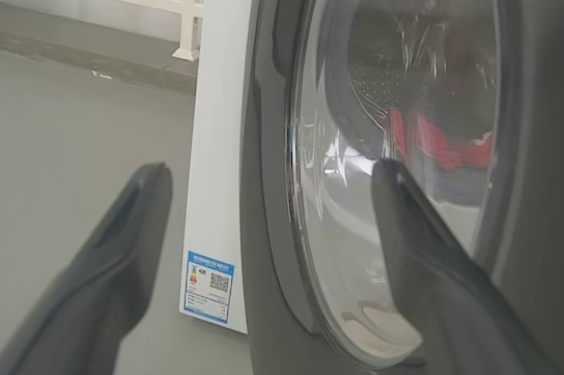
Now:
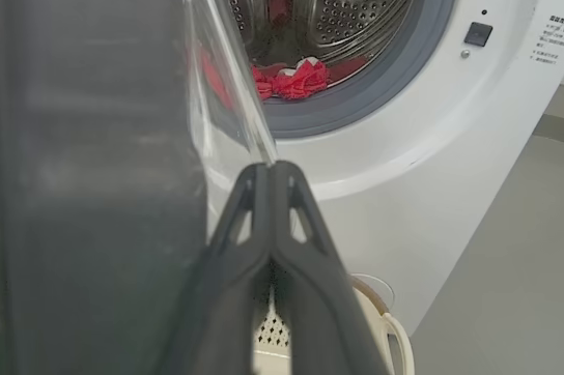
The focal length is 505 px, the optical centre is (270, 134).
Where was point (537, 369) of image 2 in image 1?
out of view
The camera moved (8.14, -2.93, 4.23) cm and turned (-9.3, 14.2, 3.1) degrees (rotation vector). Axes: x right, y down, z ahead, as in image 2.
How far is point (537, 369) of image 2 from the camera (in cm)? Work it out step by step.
Match in image 1: out of view, so can't triangulate
Estimated depth ≈ 76.5 cm
